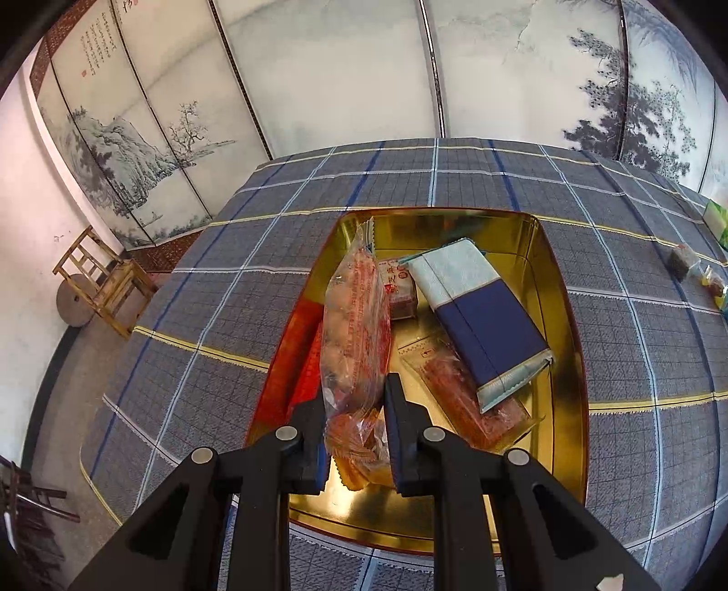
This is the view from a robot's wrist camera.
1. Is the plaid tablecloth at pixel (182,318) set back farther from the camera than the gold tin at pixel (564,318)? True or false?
True.
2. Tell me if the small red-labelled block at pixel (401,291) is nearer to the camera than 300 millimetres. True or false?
True.
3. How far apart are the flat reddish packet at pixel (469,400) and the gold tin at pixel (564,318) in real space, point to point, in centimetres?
About 8.0 centimetres.
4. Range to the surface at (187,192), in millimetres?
About 964 millimetres.
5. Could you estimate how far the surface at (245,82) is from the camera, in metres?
About 0.525 metres.
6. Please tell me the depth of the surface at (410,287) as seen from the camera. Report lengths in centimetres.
About 20.5 centimetres.
